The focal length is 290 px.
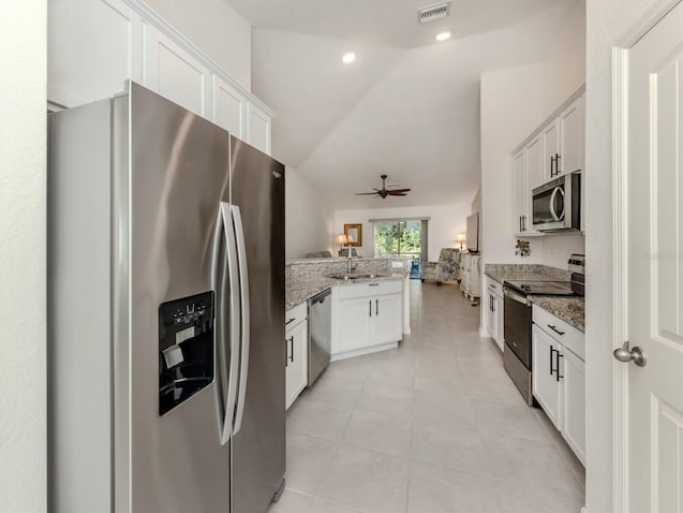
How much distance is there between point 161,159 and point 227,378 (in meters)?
0.70

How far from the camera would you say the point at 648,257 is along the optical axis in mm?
954

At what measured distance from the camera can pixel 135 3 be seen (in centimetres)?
113

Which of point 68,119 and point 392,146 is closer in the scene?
point 68,119

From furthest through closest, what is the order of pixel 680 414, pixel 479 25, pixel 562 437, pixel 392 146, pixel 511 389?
pixel 392 146 → pixel 479 25 → pixel 511 389 → pixel 562 437 → pixel 680 414

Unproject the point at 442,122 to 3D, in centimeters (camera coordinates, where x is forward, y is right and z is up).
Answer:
(545, 189, 251)

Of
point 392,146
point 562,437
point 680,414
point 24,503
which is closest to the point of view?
point 24,503

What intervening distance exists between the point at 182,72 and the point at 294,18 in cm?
158

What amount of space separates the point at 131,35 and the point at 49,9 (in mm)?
273

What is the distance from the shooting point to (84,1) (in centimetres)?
98

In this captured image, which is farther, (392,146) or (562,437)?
(392,146)

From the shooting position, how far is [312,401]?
2.36 meters

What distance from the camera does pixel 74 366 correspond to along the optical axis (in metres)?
0.71

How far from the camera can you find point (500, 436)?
1926 millimetres

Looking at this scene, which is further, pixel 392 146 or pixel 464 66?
pixel 392 146

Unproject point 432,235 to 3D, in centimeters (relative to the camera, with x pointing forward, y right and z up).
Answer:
(956, 301, 69)

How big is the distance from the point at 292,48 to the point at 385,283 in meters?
2.67

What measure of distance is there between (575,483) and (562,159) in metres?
2.46

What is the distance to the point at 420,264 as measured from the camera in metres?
9.90

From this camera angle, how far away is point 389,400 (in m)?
2.37

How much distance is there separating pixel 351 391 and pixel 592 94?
8.14 feet

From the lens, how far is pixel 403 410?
87.9 inches

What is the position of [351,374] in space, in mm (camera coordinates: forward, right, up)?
(2873, 93, -1168)
